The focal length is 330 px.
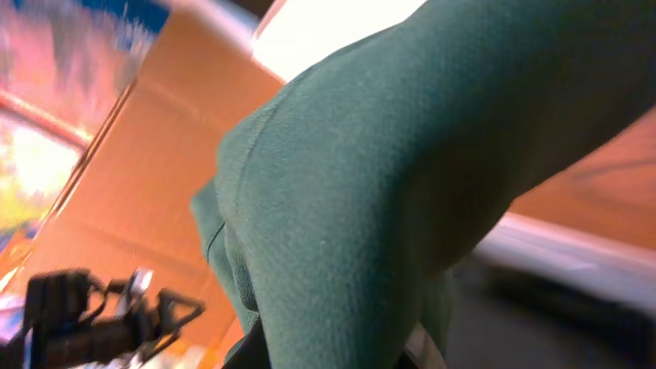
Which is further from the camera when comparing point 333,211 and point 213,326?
point 213,326

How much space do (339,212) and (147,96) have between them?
0.900 metres

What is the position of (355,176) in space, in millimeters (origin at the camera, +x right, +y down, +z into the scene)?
(6, -1, 63)

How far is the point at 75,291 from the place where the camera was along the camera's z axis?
44.3 centimetres

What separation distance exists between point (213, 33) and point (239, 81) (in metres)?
0.130

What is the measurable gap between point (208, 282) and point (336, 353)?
97.9cm

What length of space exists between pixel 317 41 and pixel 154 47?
0.414m

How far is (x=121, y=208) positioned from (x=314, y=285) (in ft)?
3.071

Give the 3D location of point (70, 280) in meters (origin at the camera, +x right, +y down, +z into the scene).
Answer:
(-0.346, 0.132, 0.447)

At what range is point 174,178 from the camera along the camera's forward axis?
868 mm

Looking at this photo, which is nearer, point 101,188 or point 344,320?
point 344,320

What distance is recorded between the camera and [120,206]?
841mm

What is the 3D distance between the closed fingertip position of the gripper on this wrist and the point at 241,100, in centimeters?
86.5

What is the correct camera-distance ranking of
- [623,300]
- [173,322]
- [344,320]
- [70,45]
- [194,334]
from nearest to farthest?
[344,320], [623,300], [173,322], [70,45], [194,334]

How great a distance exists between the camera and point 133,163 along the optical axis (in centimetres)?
83.3

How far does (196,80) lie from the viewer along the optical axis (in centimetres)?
84.4

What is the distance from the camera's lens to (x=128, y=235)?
860mm

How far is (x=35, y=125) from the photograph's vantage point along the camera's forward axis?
0.766 meters

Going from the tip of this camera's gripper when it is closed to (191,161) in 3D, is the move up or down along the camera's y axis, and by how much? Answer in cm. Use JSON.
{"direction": "up", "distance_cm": 9.2}

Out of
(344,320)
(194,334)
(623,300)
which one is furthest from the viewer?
(194,334)

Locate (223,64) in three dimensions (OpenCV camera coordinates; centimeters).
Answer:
(-26.2, -30.8, 85.8)

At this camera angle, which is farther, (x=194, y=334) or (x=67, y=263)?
(x=194, y=334)

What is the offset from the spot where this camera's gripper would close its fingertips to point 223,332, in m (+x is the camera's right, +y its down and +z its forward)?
(-0.306, 0.418, 0.908)

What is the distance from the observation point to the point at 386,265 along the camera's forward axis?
6.3 centimetres

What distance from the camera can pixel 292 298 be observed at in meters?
0.065

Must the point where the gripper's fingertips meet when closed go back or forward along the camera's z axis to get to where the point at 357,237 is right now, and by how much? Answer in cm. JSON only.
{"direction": "back", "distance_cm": 3.3}

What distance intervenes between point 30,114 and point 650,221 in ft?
3.600
